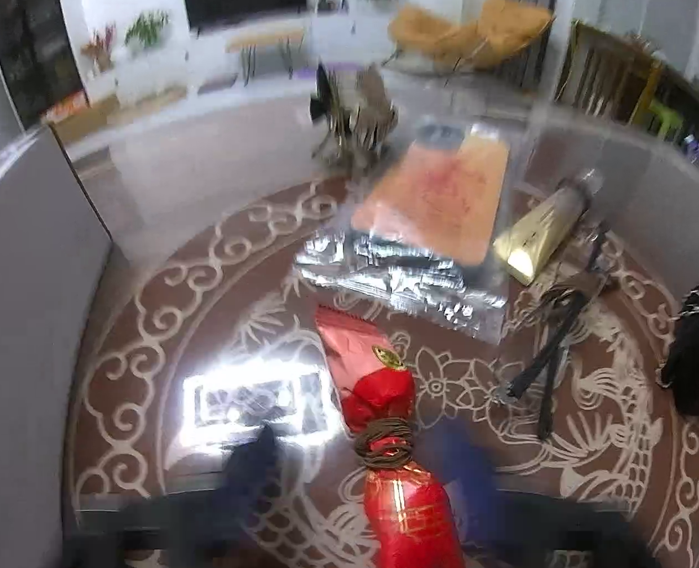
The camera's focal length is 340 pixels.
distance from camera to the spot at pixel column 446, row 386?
Maybe 0.132 meters.
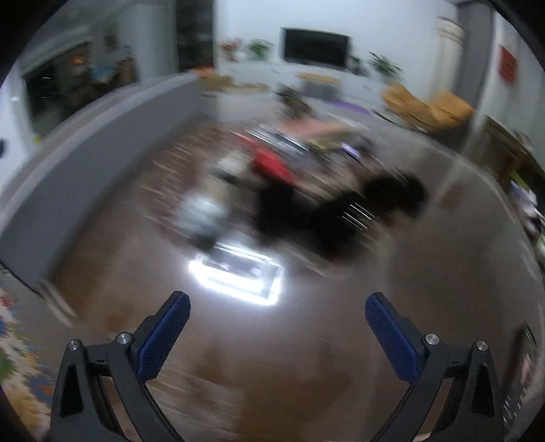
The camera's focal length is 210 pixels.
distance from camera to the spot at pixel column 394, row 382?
Maybe 0.110 meters.
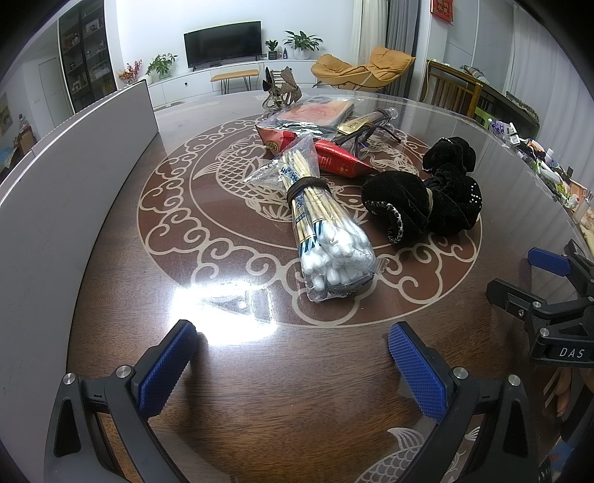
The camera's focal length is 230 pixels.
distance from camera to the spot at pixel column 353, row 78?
Maybe 1.374 meters.
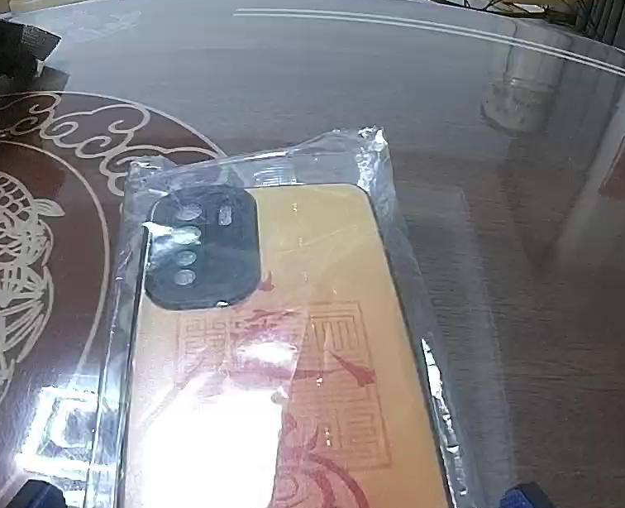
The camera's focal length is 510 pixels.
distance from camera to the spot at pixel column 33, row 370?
Maybe 0.127 meters.
